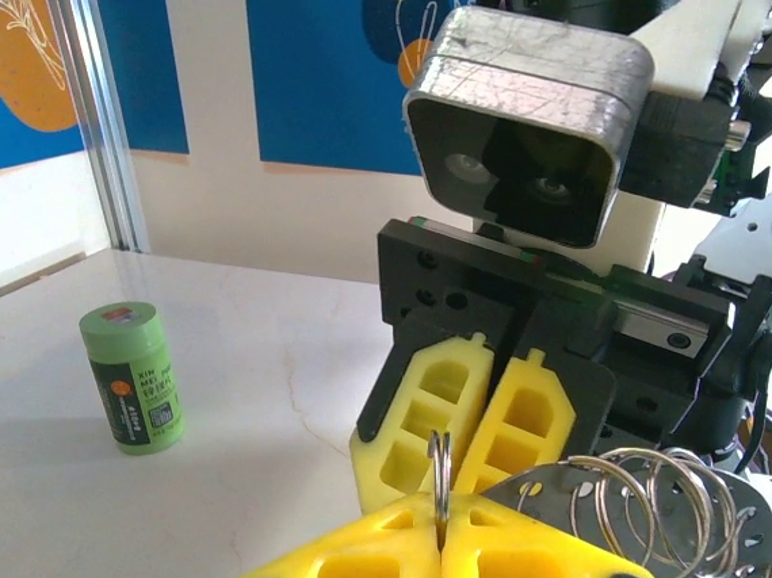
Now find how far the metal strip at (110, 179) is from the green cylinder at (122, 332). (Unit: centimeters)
54.2 cm
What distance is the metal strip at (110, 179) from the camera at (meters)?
0.774 m
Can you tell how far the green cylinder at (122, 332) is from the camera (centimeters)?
35.5 cm
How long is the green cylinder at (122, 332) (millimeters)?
114 mm
